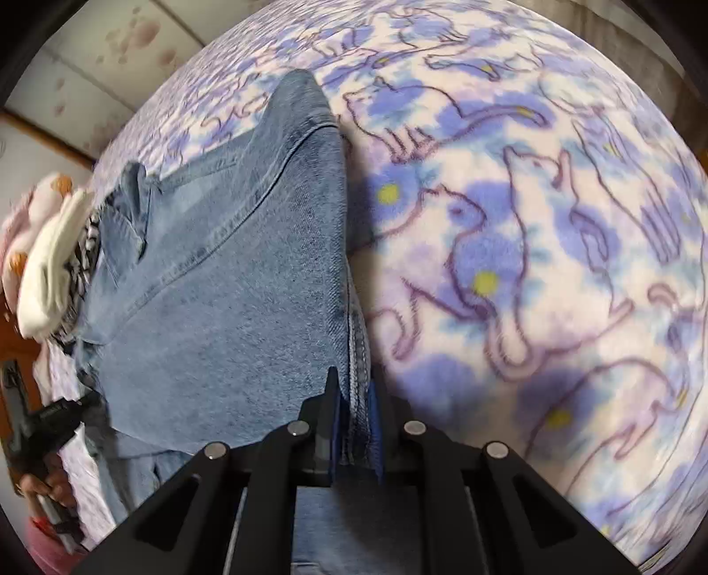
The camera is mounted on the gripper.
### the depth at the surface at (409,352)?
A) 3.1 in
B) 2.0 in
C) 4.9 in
C

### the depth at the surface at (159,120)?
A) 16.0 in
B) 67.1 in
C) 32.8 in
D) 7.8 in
A

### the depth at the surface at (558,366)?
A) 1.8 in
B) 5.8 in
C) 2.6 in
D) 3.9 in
D

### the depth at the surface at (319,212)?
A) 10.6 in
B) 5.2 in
B

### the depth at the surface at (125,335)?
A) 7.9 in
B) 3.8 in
A

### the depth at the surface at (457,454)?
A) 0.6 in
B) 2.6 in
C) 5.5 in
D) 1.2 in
B

